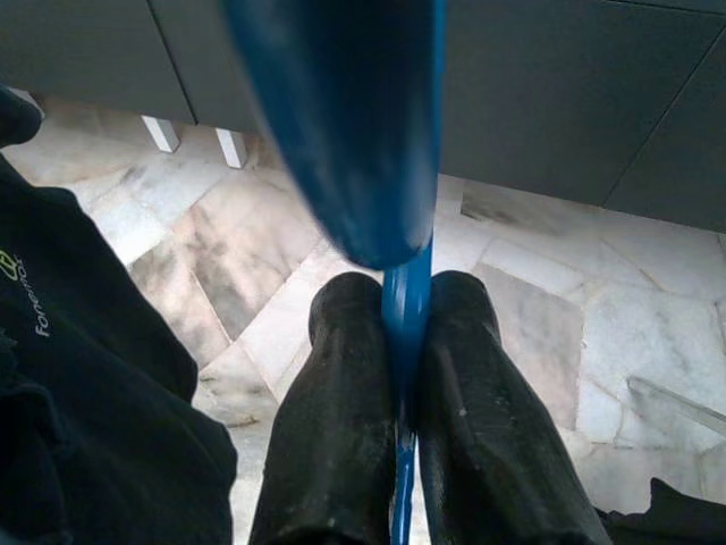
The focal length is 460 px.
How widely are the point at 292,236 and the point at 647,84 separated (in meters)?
0.667

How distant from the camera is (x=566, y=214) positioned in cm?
98.7

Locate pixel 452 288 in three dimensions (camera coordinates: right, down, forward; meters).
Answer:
(0.016, 0.003, 0.086)

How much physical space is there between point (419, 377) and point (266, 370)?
31.01 inches

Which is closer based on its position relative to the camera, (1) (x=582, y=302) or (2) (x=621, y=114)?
(2) (x=621, y=114)

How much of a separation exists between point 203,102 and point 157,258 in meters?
0.341

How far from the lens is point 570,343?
0.838 metres

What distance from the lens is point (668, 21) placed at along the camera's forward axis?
0.471 m

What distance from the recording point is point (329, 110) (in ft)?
0.187

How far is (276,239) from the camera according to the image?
3.174 feet

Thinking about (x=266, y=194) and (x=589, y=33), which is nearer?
(x=589, y=33)

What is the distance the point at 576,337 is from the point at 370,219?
34.44 inches

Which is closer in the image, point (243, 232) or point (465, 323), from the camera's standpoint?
point (465, 323)

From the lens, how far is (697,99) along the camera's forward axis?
1.740ft

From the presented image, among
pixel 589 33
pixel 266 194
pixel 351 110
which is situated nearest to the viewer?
pixel 351 110

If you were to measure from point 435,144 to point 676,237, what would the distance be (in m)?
1.082

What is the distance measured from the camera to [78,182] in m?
1.071

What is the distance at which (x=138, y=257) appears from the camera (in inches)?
37.68

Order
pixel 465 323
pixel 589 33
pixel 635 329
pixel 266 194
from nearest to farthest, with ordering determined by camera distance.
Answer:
pixel 465 323, pixel 589 33, pixel 635 329, pixel 266 194

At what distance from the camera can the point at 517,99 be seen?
0.596 m

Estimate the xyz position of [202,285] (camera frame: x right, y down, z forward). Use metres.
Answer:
(-0.324, 0.029, 0.917)

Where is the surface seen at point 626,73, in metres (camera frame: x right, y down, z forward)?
(0.303, -0.229, 0.527)

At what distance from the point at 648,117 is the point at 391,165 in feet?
2.090
